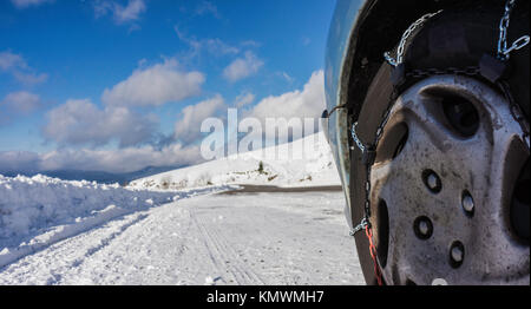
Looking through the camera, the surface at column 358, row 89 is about 73.7 cm away.
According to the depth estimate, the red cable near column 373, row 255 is 67.0 cm from the camera.
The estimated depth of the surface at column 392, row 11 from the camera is 64.2 cm.
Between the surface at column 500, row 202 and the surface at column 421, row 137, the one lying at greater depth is the surface at column 421, row 137.
